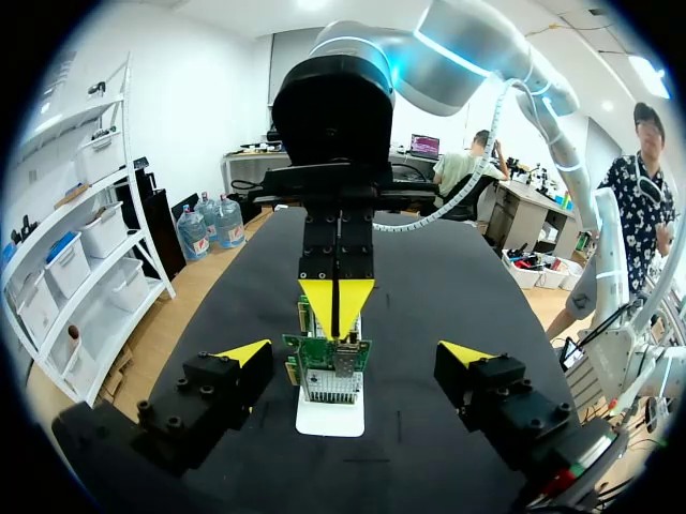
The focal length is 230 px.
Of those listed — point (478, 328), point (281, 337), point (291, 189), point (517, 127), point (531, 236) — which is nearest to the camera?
point (291, 189)

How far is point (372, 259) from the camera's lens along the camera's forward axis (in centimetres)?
13.1

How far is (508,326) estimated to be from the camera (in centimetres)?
34.8

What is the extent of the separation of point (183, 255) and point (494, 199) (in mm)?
3274

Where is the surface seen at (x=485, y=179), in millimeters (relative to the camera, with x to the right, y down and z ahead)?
(1049, -659, 1494)

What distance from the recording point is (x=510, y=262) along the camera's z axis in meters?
1.532

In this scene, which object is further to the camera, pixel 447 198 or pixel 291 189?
pixel 447 198

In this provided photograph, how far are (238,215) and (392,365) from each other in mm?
1913

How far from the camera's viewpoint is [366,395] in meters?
0.252

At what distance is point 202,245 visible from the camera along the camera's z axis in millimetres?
1659

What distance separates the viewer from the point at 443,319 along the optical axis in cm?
36.5

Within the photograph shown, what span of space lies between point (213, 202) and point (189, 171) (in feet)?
1.839

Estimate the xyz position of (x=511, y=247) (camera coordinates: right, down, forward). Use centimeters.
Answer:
(144.6, -12.7, 169.4)

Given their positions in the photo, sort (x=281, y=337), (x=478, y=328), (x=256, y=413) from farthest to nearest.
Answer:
(x=478, y=328)
(x=281, y=337)
(x=256, y=413)

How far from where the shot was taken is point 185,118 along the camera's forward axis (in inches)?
56.23

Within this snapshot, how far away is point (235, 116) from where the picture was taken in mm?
2160

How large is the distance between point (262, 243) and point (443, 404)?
1.699ft

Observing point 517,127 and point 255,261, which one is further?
point 517,127

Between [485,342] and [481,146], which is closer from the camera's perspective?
[485,342]

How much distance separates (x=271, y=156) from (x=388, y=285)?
2.390 meters

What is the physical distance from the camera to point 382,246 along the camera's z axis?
55.2 cm

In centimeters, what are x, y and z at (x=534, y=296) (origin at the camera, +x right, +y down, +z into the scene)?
(161.8, 30.7, 152.5)

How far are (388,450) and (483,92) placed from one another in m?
3.537
